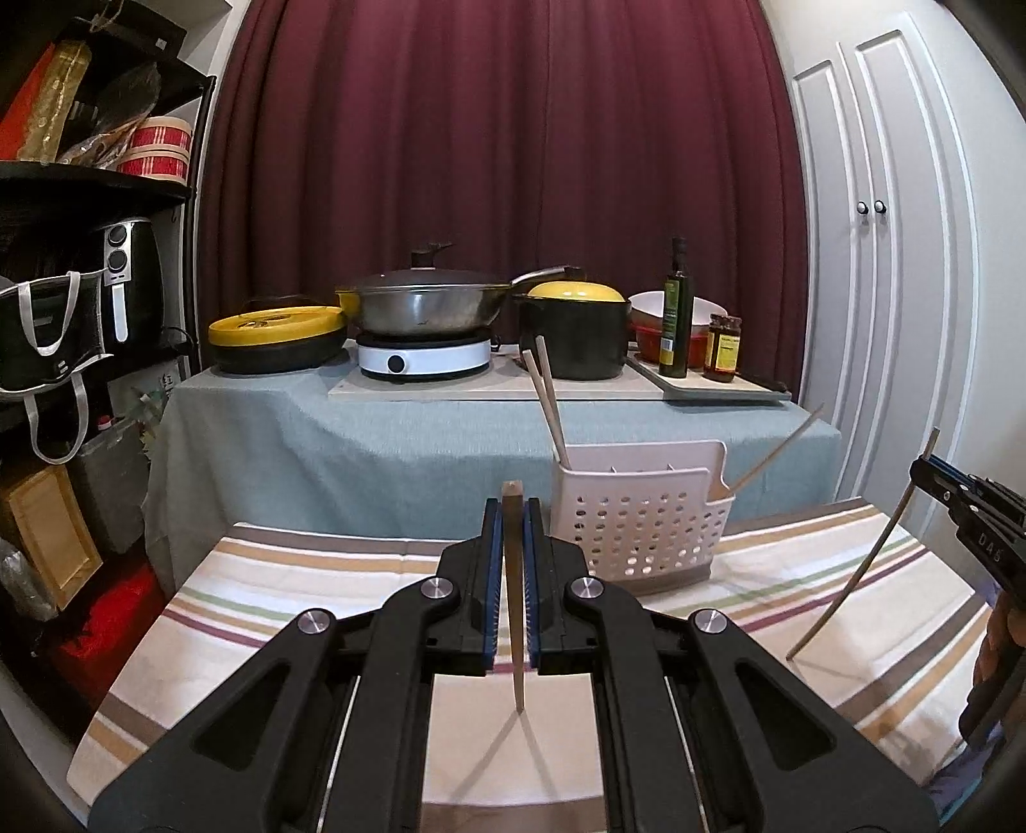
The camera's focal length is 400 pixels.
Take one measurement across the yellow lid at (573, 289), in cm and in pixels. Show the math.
True span ≈ 16.4 cm
Edges: (533, 288), (619, 292)
Span in pixels = √((619 − 533)² + (292 − 288)²) = 86 px
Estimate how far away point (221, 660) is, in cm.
23.3
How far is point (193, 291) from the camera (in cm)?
73.2
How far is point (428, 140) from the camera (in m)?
0.873
